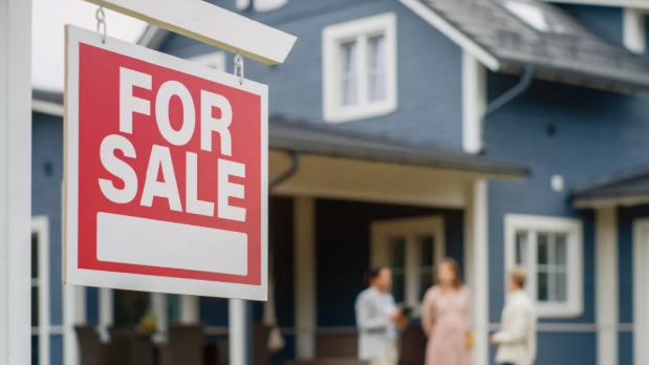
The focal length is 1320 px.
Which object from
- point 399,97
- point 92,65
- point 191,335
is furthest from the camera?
point 399,97

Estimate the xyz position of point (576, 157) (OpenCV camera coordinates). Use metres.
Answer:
(3.22, -0.32, 16.89)

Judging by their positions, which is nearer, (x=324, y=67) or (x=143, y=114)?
(x=143, y=114)

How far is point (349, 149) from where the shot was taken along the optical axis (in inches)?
517

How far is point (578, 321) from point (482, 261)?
6.94 feet

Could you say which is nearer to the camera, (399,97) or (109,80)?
(109,80)

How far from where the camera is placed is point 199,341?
44.5ft

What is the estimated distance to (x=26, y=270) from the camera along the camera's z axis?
243 centimetres

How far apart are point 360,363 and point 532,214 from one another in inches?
113

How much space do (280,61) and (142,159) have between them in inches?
27.0

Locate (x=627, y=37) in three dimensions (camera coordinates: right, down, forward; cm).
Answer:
(412, -197, 1790)

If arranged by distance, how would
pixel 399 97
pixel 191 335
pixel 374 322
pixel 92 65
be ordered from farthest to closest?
pixel 399 97, pixel 191 335, pixel 374 322, pixel 92 65

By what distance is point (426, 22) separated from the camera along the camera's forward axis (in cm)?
1616

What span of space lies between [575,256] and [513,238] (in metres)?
1.28

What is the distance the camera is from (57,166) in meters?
14.8

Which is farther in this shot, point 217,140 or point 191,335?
point 191,335

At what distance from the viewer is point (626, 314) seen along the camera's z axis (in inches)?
678

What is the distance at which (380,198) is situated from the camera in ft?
48.8

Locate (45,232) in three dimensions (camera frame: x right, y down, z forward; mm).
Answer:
(-3156, 563, 15003)

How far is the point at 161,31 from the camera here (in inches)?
775

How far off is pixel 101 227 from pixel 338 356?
14.1m

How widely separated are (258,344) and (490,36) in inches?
178

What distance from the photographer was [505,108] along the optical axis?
15.9m
